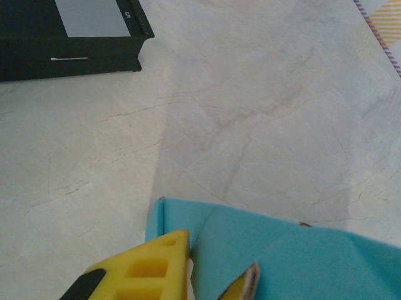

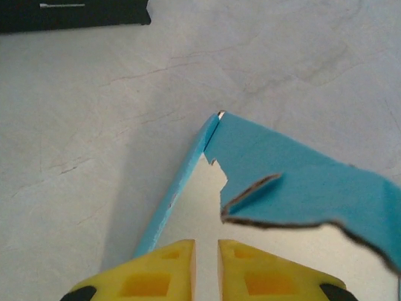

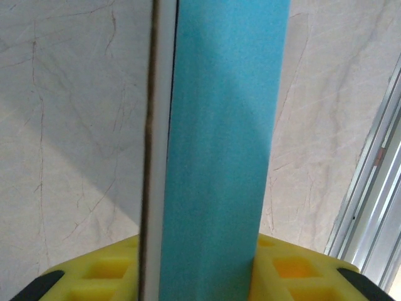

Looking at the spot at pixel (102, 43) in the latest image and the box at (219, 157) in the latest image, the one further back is the spot at pixel (102, 43) in the latest image.
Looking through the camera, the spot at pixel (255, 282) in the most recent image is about 6.6 centimetres away.
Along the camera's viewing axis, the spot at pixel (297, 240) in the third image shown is 22.8 centimetres out.
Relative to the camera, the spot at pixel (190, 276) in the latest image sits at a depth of 6.4 centimetres.
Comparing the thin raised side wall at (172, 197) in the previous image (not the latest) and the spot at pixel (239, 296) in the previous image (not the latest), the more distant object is the thin raised side wall at (172, 197) in the previous image (not the latest).
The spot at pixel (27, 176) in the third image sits 17.3 centimetres from the camera.
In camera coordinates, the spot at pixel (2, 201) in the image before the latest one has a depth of 13.9 centimetres.
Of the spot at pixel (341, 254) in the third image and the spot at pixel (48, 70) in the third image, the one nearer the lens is the spot at pixel (48, 70) in the third image.
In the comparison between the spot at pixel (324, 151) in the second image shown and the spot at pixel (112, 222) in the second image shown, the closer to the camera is the spot at pixel (112, 222) in the second image shown.
